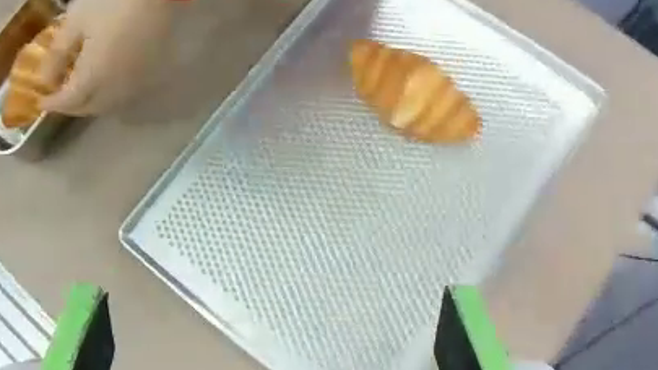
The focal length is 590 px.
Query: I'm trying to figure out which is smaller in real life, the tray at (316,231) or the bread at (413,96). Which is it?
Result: The bread.
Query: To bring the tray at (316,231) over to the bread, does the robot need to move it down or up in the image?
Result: Up.
